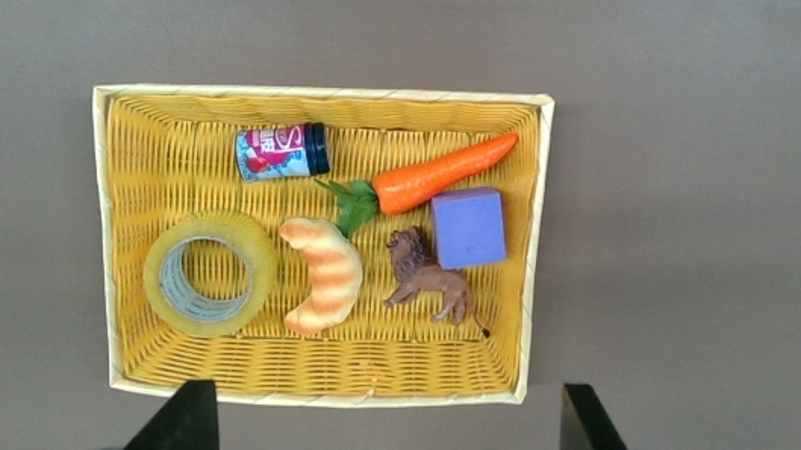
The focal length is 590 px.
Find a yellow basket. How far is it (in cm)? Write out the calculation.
Position in the image: (324, 99)
Endpoints: (103, 240), (535, 253)
Apparent span = √((535 − 103)² + (253 − 240)²) = 432 px
Physical span ≈ 36.5 cm
Depth = focal length × physical span ÷ apparent span = 590 × 36.5 ÷ 432 = 49.8 cm
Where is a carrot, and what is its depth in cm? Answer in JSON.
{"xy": [430, 175], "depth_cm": 53.4}
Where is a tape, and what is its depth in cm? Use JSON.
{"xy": [209, 275], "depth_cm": 57.5}
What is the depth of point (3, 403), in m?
0.59
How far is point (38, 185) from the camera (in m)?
0.56
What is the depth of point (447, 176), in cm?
53.6
